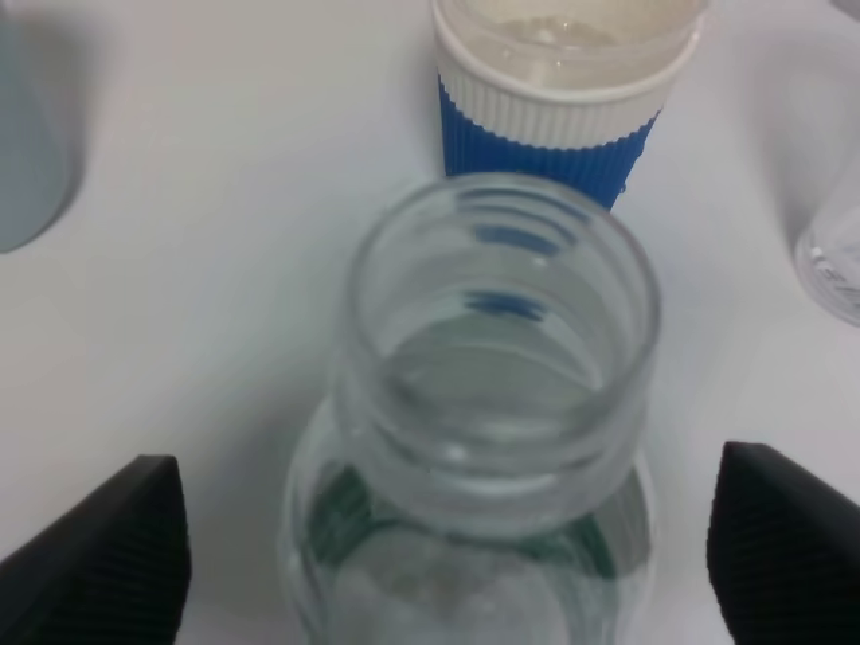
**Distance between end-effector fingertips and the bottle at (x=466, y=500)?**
0.111 m

